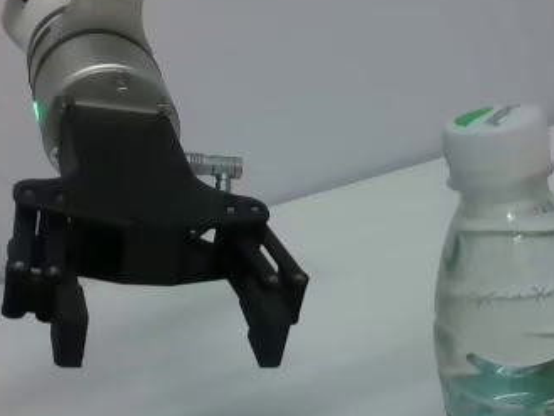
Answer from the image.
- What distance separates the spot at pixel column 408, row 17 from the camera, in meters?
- 0.898 meters from the camera.
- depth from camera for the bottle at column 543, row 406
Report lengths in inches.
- 12.2 inches from the camera.
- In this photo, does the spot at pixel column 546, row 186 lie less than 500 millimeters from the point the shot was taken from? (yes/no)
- yes
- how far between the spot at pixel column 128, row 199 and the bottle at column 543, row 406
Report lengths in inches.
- They're about 6.3 inches apart.
